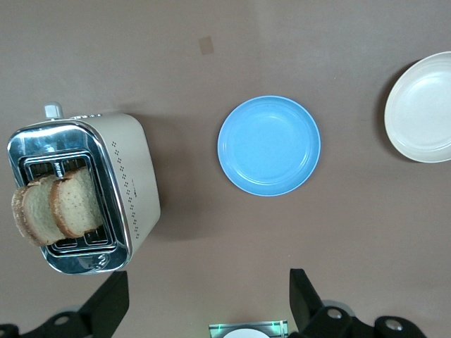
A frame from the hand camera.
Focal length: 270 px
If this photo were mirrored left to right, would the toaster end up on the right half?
Yes
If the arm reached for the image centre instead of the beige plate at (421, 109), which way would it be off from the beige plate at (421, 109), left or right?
Left
